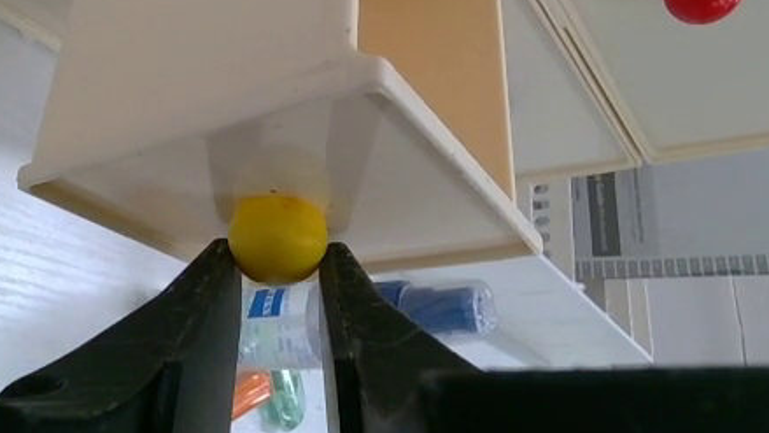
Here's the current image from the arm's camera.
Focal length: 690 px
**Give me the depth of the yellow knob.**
12.7cm.

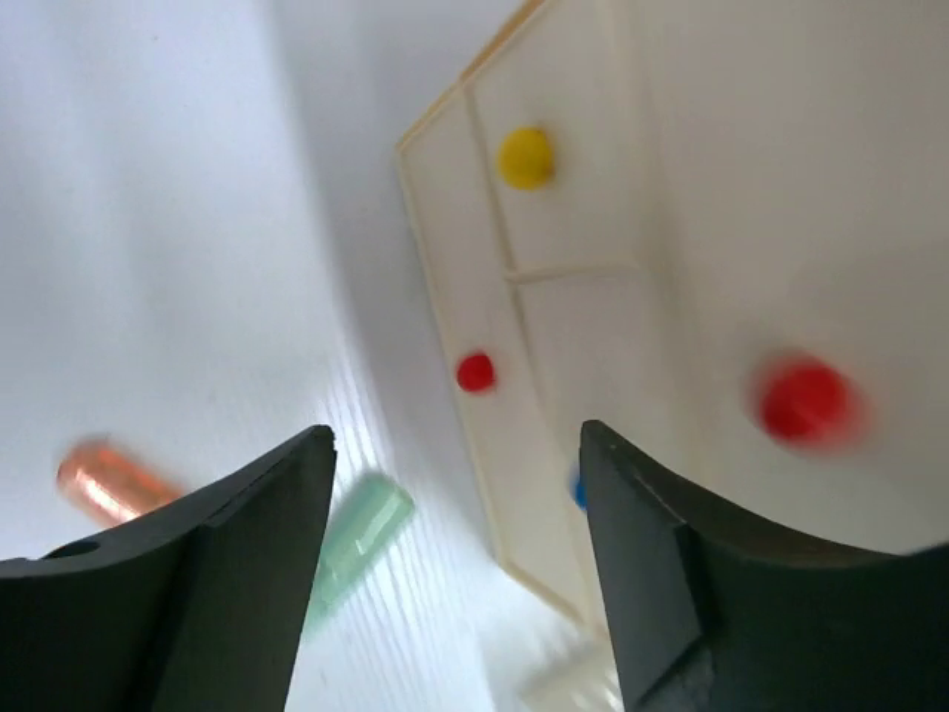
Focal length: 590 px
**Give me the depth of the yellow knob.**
17.9cm.

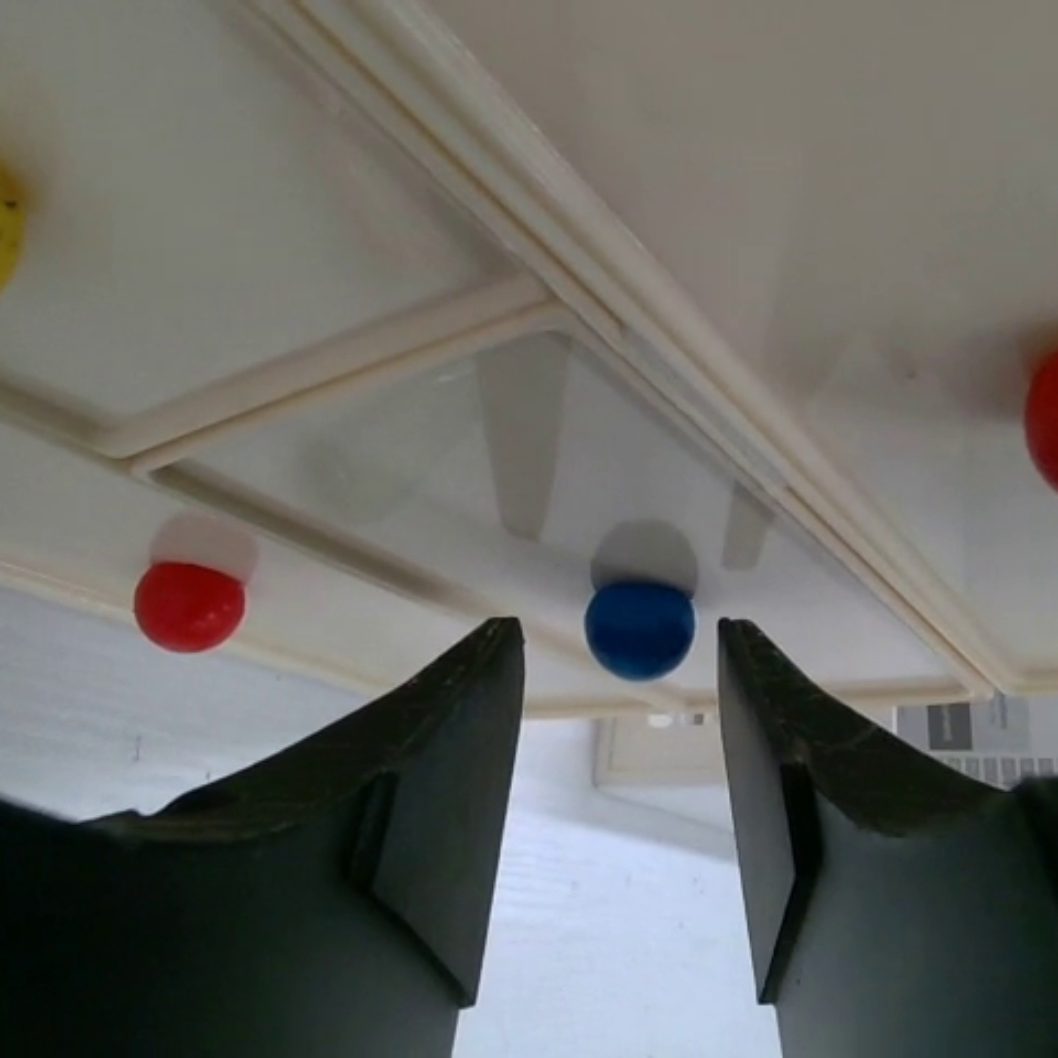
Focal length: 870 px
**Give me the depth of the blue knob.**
14.6cm.

